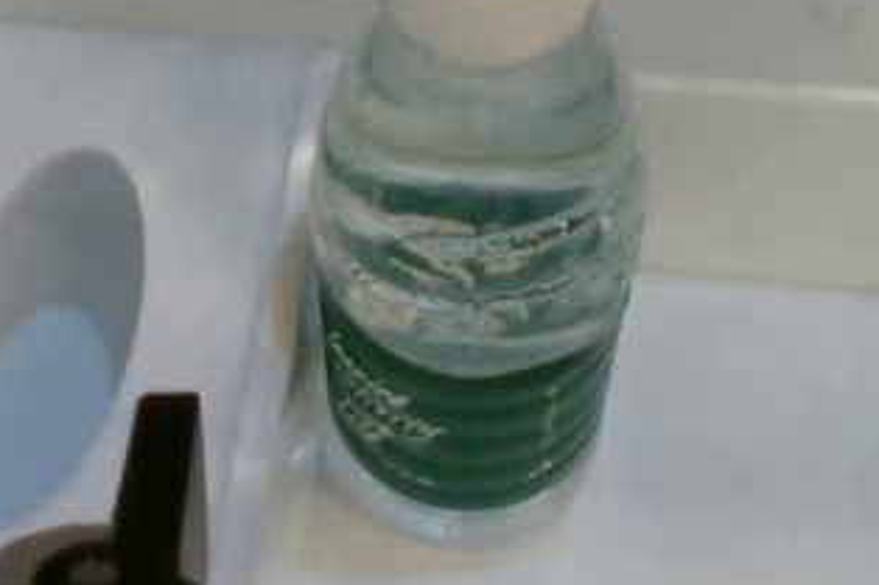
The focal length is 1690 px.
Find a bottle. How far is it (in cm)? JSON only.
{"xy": [480, 166], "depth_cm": 27.3}
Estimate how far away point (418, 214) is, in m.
0.281
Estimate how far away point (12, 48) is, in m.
0.388
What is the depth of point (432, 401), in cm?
31.8
